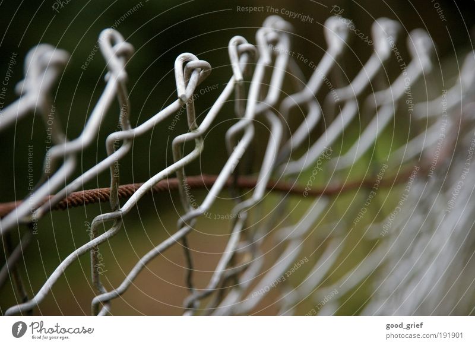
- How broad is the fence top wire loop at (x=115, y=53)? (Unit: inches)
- 0.5 inches.
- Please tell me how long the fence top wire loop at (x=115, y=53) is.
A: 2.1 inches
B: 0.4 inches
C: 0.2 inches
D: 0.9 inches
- D
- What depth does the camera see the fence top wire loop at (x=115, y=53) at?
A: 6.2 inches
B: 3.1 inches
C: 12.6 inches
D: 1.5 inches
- C
